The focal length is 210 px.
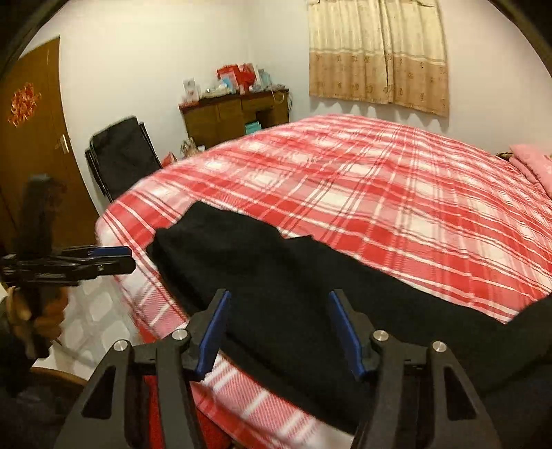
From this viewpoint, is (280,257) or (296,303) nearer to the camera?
(296,303)

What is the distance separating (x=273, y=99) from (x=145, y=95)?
4.476ft

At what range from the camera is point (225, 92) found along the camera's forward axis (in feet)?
5.487

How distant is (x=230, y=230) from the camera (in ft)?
0.908

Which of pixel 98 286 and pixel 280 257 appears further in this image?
pixel 98 286

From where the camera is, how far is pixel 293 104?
88.18 inches

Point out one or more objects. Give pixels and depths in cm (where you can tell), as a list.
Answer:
- pants (276, 276): 23.9 cm
- bed (397, 193): 36.7 cm
- curtain (378, 52)
- cabinet (235, 116): 169.3 cm

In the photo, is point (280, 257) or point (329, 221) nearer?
point (280, 257)

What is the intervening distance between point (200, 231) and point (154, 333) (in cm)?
15.4

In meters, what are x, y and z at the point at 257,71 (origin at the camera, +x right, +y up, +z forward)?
(-0.246, 2.020, 1.997)

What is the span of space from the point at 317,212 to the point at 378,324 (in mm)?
207

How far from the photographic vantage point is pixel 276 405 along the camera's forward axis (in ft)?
0.479

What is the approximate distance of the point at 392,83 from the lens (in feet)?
4.584

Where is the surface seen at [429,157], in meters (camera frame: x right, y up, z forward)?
(0.521, 0.273, 0.555)

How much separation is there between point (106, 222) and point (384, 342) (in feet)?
1.711

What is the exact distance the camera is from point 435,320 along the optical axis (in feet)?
0.527

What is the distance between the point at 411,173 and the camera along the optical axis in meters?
0.446

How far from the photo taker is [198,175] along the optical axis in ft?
1.553
